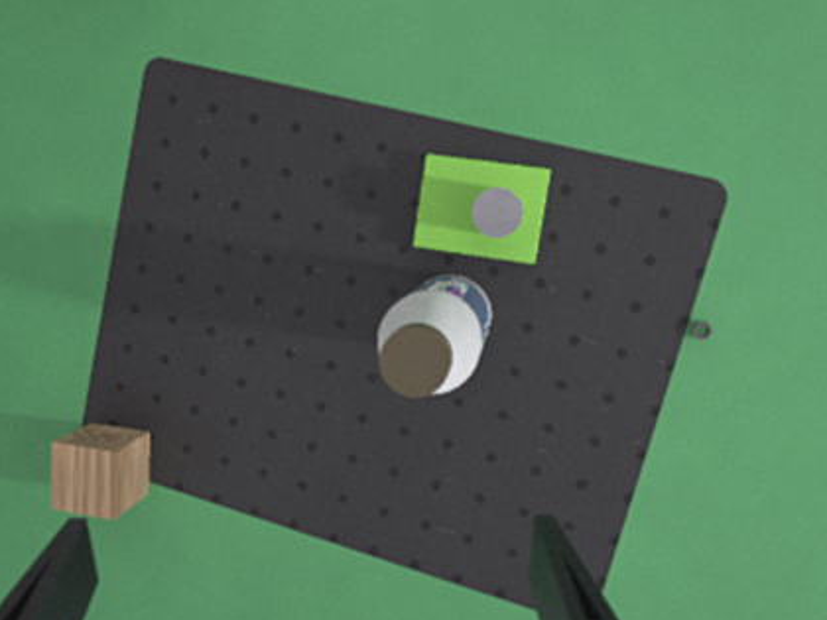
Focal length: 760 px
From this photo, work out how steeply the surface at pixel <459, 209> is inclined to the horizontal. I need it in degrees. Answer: 0 deg.
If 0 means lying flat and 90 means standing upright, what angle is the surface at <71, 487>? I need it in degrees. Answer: 0 deg.
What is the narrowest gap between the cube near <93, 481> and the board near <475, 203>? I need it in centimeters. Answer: 22 cm.
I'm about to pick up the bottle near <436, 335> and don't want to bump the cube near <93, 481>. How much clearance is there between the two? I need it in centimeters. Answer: 19 cm.
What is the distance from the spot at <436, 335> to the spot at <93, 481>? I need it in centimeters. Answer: 28 cm.
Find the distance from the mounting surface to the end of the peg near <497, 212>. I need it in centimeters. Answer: 3 cm.
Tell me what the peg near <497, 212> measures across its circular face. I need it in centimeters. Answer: 3 cm.
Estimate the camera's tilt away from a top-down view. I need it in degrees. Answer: 11 deg.
